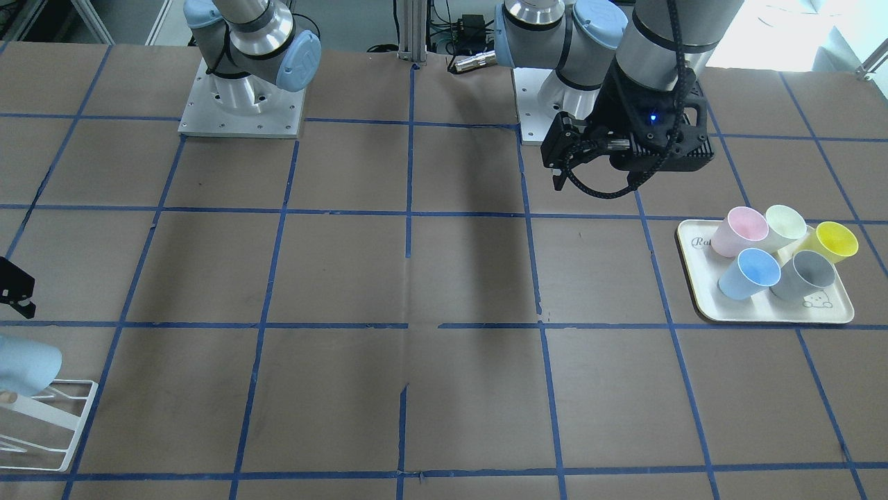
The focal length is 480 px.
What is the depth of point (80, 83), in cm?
110.5
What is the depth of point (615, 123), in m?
0.462
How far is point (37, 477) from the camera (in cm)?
70.4
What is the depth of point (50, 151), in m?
1.001
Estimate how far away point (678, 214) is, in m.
0.996
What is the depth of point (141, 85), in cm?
111.0
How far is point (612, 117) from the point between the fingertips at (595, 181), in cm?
12.9
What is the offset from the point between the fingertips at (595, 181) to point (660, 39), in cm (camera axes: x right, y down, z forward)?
-1.0, -8.3, -19.7
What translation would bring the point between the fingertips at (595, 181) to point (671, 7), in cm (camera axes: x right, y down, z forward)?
-1.2, -9.6, -22.1
